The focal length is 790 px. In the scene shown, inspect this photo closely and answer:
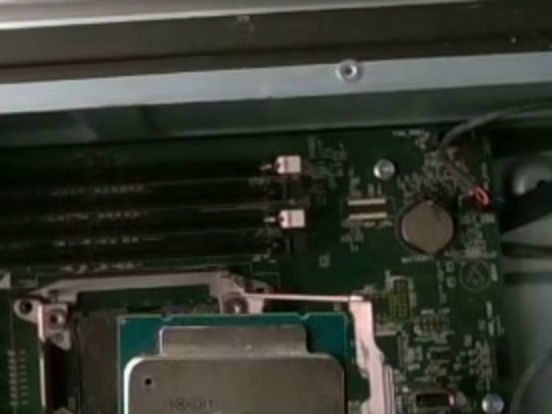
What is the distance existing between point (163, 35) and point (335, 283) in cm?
17.0

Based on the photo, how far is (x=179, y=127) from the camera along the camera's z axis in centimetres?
29.3

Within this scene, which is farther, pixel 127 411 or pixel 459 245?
pixel 459 245

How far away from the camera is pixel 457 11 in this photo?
0.178 meters

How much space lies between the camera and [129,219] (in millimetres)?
313

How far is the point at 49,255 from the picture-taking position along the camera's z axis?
0.310m

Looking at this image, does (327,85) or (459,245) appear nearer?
(327,85)

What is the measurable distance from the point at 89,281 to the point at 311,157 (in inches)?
4.00

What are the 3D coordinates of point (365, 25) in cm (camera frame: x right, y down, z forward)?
(1.9, -4.0, 17.5)

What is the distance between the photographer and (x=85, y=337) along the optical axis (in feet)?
1.014

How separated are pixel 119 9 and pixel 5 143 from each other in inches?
2.86

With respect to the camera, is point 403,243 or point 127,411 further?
point 403,243

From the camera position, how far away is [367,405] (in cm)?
32.0

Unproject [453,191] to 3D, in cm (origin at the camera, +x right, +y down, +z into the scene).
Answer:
(7.0, -0.7, 32.7)

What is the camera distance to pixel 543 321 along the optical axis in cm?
34.3

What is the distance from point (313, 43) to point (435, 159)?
16.3 centimetres

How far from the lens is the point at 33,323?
310 millimetres

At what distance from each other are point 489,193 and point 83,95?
20.2cm

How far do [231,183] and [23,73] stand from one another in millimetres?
153

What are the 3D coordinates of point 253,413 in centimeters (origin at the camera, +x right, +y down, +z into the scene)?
(-0.5, 4.0, 15.7)

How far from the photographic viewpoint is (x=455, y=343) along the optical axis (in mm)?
325
